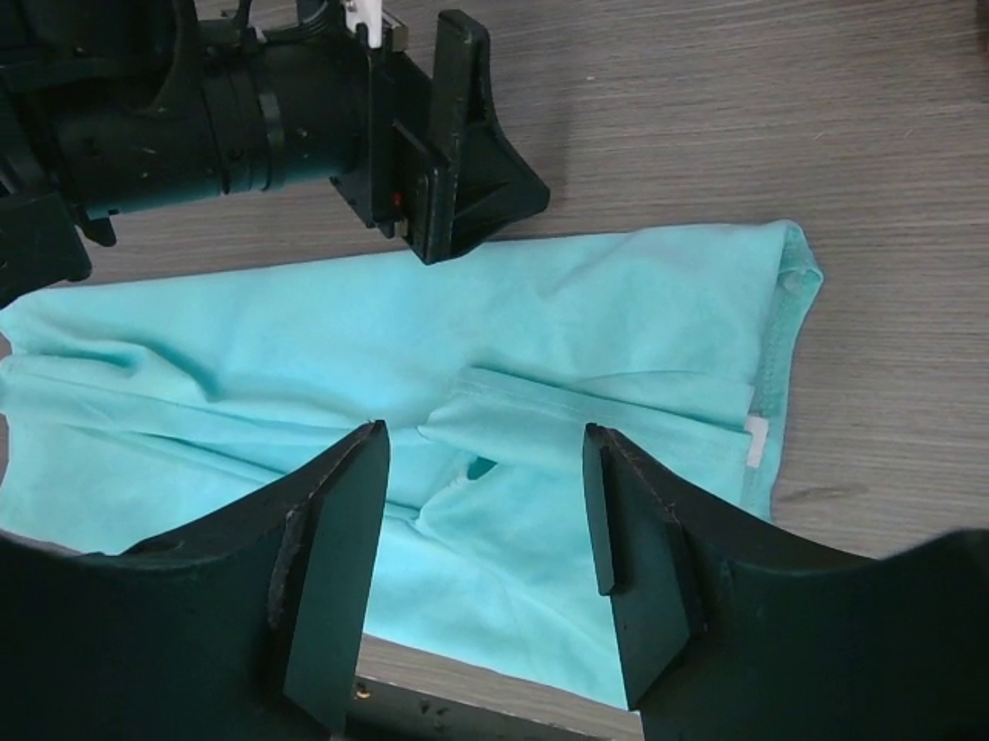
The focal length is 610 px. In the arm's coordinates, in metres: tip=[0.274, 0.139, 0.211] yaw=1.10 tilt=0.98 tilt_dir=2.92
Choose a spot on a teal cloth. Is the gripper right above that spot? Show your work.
Teal cloth: pixel (159, 397)
Spot straight below the gripper: (613, 422)
Error right in the picture ≈ -0.325 m
Error up in the picture ≈ 0.012 m
Picture right, in the arm's axes = (cos(yaw), sin(yaw)) = (cos(1.10), sin(1.10)) = (0.454, 0.891)
Picture up, in the arm's axes = (-sin(yaw), cos(yaw)) = (-0.891, 0.454)
Move = error right × picture right + error up × picture up = -0.325 × (0.454, 0.891) + 0.012 × (-0.891, 0.454) = (-0.158, -0.284) m
Goal = tip + move = (0.274, 0.139) + (-0.158, -0.284) = (0.116, -0.145) m
Length of the move = √((-0.158)² + (-0.284)²) = 0.325 m
Lined up (within 0.02 m)? 0.325 ≥ 0.02, so no
